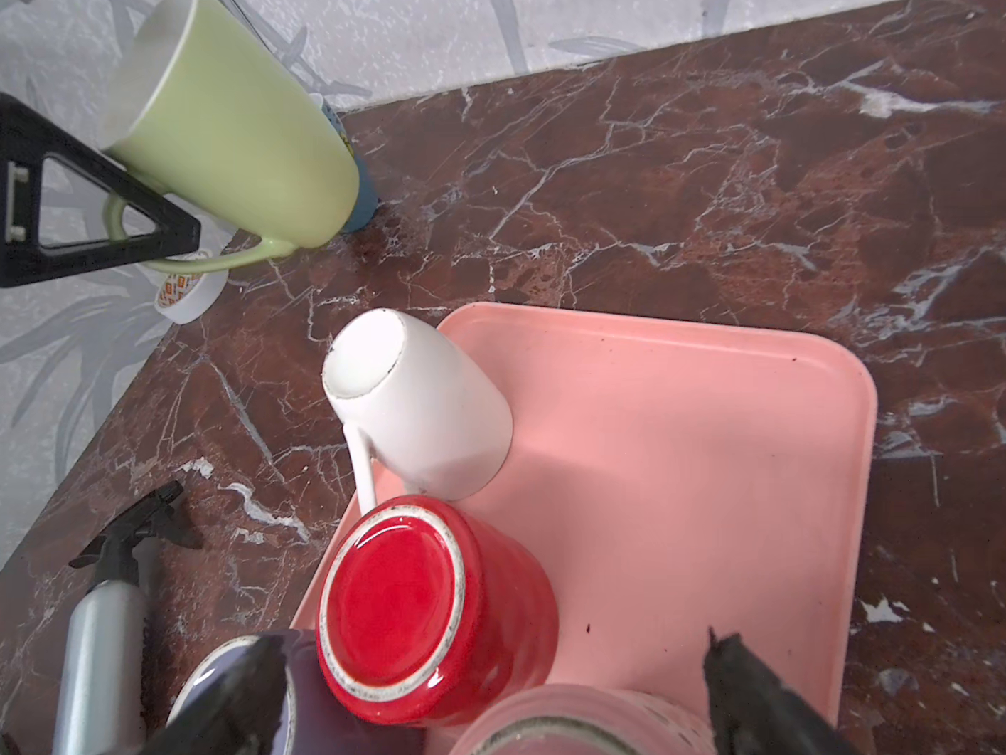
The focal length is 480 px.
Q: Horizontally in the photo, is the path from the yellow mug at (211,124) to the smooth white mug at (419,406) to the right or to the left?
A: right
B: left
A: A: right
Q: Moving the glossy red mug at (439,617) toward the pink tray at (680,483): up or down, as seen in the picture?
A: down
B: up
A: B: up
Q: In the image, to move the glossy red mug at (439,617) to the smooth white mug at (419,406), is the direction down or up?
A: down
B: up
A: B: up
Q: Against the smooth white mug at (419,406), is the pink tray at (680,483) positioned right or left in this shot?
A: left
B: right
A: B: right
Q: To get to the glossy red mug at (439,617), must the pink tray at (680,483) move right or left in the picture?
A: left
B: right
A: A: left
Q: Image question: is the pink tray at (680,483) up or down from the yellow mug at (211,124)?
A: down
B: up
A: A: down
